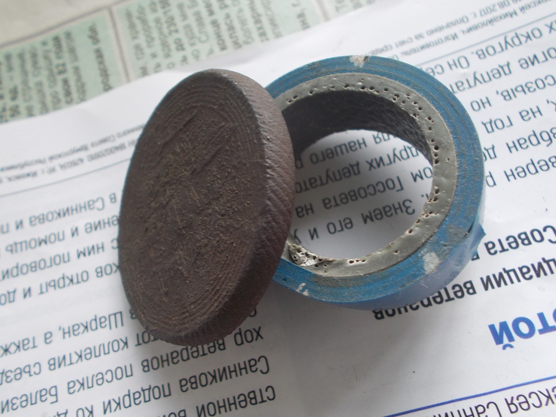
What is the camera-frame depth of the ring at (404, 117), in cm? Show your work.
Edge pixels: (376, 56), (376, 310)
Physical size across the view ≈ 4.4 cm
Size in the image = 310 − 56 = 254 px
Focal length ≈ 480 px
Depth = focal length × physical size ÷ size in the image = 480 × 4.4 ÷ 254 = 8.3 cm
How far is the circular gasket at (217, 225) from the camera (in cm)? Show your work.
Edge pixels: (234, 72), (178, 345)
Physical size across the view ≈ 4.9 cm
Size in the image = √((234 − 178)² + (345 − 72)²) = 279 px
Depth = focal length × physical size ÷ size in the image = 480 × 4.9 ÷ 279 = 8.4 cm
